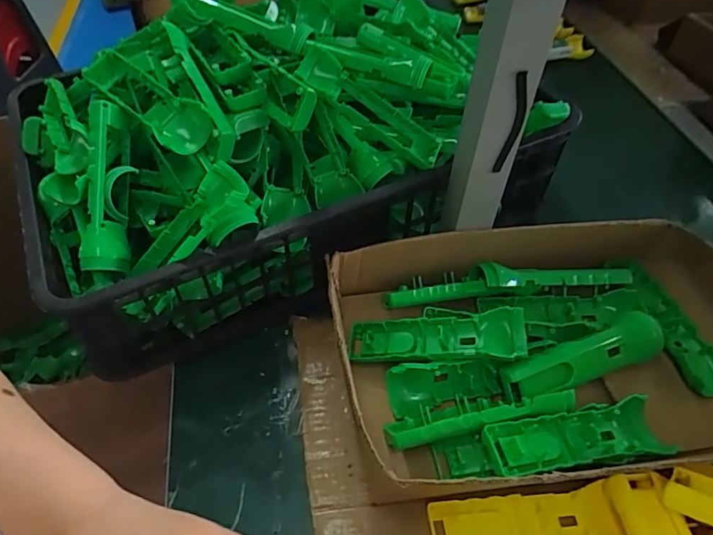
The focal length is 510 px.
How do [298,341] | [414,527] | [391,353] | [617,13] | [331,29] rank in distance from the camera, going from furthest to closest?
[617,13] > [331,29] > [298,341] > [391,353] > [414,527]

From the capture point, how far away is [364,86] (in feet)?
1.76

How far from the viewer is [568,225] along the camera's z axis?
556mm

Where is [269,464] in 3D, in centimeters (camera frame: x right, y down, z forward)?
(-8.2, 18.3, 46.9)

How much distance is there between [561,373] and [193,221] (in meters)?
0.37

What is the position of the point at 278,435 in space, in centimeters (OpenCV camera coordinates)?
(-7.6, 16.1, 48.5)

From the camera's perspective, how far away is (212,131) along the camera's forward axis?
0.46m

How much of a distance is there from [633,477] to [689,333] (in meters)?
0.20

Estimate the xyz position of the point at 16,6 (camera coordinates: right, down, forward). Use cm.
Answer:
(-122.9, -94.0, 173.5)

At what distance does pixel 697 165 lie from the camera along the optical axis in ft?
2.90

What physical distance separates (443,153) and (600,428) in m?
0.31

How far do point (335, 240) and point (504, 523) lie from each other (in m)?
0.30

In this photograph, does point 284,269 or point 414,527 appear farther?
point 284,269

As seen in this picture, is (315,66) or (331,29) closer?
(315,66)

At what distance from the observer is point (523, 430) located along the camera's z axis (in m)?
0.44

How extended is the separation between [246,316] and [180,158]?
0.600 ft

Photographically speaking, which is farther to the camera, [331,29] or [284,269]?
[331,29]

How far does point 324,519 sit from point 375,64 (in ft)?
1.42

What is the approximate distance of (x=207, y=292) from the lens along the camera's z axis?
1.620ft

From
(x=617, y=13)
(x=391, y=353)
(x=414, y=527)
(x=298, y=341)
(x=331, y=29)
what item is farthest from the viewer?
(x=617, y=13)

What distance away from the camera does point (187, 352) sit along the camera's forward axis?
528mm

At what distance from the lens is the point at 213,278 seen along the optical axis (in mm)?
482

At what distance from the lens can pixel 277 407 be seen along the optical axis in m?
0.50
